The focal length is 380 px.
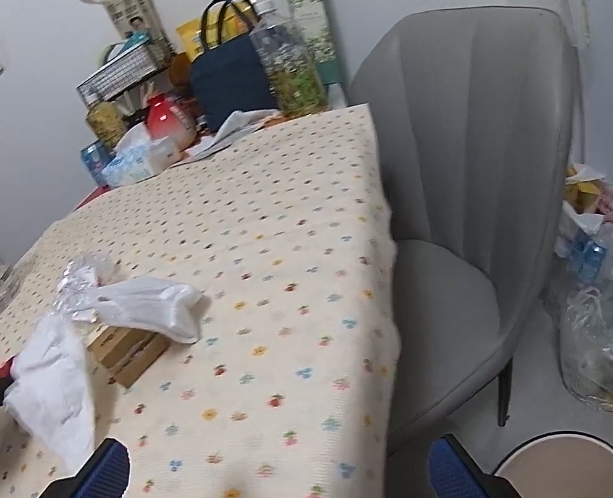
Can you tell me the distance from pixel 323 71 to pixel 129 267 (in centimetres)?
76.5

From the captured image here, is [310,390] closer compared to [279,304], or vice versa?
[310,390]

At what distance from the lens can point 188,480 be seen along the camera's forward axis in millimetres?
152

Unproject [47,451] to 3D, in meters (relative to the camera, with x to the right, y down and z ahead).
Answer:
(-0.179, 0.131, 0.189)

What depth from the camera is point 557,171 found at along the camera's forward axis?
372 mm

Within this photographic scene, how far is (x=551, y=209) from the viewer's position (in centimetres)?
39.5

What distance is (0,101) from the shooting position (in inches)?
39.71

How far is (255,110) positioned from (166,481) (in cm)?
67.9

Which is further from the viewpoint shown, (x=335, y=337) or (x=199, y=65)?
(x=199, y=65)

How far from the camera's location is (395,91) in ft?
2.21

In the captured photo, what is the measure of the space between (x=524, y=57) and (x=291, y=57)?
1.194 ft

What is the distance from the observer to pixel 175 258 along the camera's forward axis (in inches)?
13.66

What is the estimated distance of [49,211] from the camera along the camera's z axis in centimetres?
126.3

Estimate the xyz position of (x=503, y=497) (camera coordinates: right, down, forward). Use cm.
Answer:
(4.8, 5.4, 6.6)

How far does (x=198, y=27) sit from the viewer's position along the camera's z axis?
78.2 centimetres

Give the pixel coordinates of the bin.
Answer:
[580, 463]

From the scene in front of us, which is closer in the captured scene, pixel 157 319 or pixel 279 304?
pixel 157 319

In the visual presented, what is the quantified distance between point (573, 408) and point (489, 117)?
749mm
